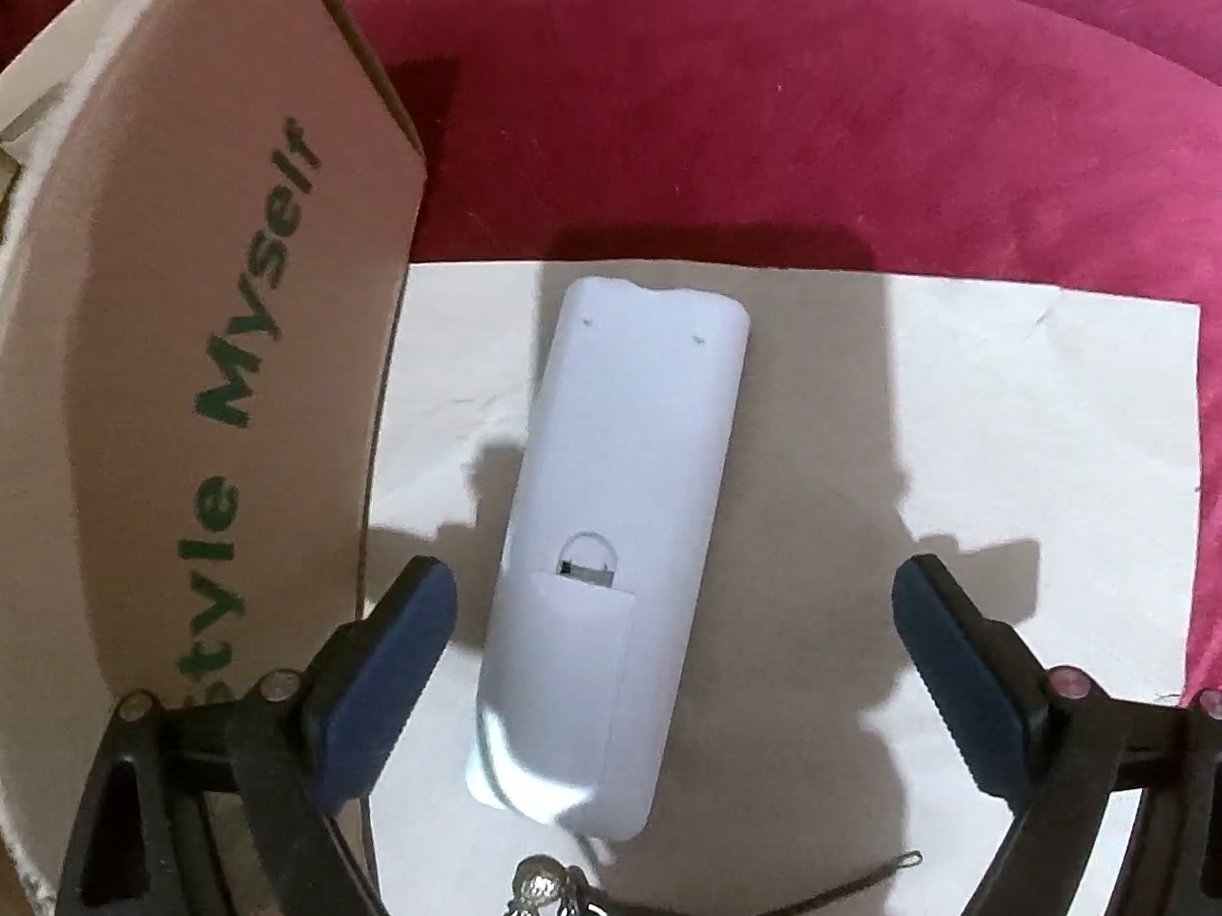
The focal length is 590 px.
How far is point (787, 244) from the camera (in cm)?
15.8
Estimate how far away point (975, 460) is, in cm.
13.8
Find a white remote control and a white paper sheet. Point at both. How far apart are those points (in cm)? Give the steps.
White remote control: pixel (612, 512), depth ≈ 12.6 cm
White paper sheet: pixel (1010, 430), depth ≈ 13.9 cm
Difference in the image plane ≈ 10.4 cm
Depth difference = 13.9 - 12.6 = 1.3 cm
Total distance = √(difference in the image plane² + depth difference²) = √(10.4² + 1.3²) = 10.5 cm
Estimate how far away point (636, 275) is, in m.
0.16
